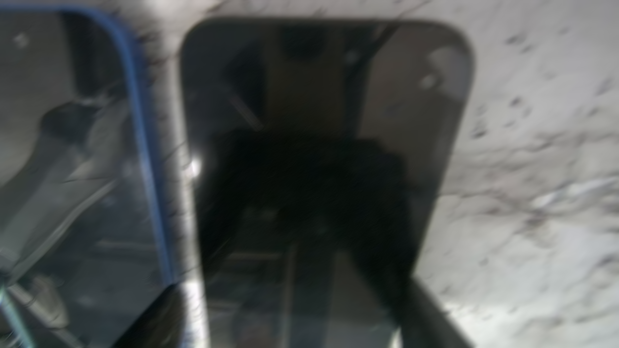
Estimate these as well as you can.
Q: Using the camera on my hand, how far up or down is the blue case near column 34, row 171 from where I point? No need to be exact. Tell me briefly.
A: 2 in up in the tool frame.
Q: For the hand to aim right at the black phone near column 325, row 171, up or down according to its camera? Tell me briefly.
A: Up, in its own frame.
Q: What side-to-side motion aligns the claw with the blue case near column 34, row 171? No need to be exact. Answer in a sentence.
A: It's 3 in to the left.
